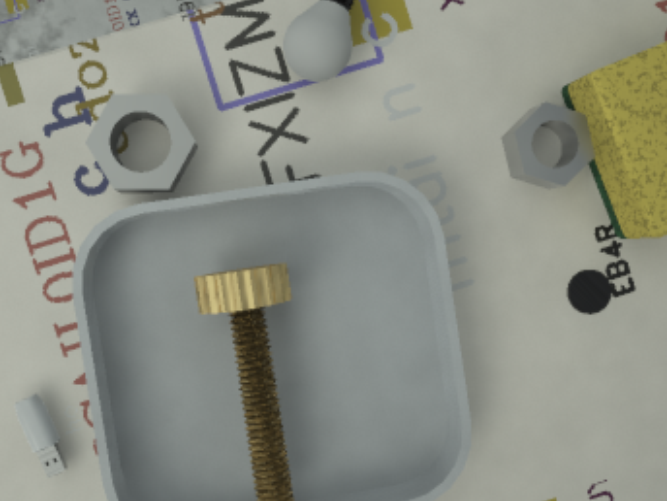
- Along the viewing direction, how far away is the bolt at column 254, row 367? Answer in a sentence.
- The camera is separated from the bolt at column 254, row 367 by 31.0cm.
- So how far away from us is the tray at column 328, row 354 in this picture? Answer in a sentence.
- Seen from the camera, the tray at column 328, row 354 lies at a depth of 33.9cm.
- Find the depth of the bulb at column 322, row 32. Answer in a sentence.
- The bulb at column 322, row 32 lies at roughly 31.2cm from the camera.
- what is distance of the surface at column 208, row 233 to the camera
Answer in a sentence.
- Along the camera's viewing axis, the surface at column 208, row 233 is 33.2cm out.
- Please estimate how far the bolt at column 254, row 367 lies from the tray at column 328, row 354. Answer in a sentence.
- The real-world distance between the bolt at column 254, row 367 and the tray at column 328, row 354 is approximately 4.1cm.
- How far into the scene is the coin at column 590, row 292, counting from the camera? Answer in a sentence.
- The camera is separated from the coin at column 590, row 292 by 35.5cm.
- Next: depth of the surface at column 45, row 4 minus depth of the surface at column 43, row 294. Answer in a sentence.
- The range offset of the surface at column 45, row 4 beyond the surface at column 43, row 294 is 62.3cm.
